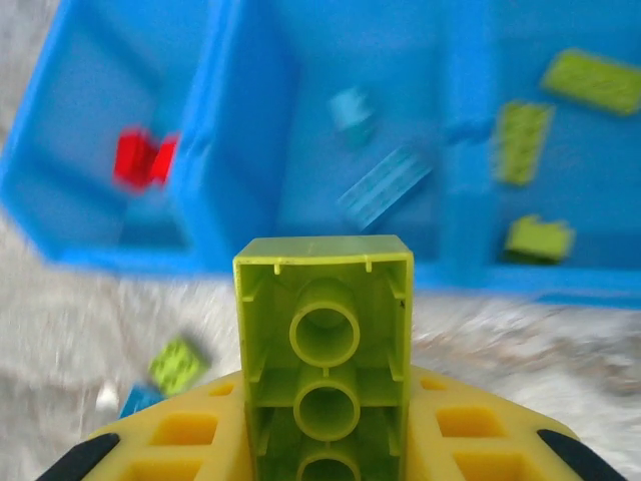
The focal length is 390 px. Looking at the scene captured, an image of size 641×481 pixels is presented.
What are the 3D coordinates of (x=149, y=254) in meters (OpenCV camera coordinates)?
(-0.124, 0.009, 0.280)

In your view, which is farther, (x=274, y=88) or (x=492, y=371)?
(x=274, y=88)

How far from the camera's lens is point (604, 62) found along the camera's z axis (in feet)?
0.930

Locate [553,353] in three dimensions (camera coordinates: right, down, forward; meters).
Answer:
(0.149, 0.072, 0.250)

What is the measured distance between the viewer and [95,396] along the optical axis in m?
0.317

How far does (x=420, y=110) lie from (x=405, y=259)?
0.286m

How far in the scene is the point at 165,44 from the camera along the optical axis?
369mm

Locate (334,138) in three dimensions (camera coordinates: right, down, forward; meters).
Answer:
(0.010, -0.087, 0.335)

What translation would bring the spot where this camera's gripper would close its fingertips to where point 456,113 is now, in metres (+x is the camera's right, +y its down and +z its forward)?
(0.066, -0.099, 0.101)

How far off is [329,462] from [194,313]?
0.860 feet

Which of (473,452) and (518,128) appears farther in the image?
(518,128)

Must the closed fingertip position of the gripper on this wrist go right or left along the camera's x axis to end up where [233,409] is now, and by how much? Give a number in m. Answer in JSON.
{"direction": "left", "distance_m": 0.017}

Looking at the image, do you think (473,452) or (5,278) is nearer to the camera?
(473,452)

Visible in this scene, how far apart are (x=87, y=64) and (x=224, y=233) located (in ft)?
0.685

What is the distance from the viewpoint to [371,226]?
289mm

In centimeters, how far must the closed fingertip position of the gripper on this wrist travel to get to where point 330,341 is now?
2.1

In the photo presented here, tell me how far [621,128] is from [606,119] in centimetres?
1.2

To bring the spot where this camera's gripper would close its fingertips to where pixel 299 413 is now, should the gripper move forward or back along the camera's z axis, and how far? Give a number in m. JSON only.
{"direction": "back", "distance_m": 0.021}

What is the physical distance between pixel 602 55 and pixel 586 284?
7.97 inches

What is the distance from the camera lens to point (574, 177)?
0.277 metres

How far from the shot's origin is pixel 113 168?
0.348 meters

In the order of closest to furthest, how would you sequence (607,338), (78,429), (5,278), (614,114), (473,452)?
(473,452)
(607,338)
(614,114)
(78,429)
(5,278)

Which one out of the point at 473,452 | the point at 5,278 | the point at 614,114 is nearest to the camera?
the point at 473,452

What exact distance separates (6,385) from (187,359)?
0.190 meters

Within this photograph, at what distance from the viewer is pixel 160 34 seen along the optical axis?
14.10 inches

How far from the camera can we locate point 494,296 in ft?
0.884

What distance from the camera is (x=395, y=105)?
330mm
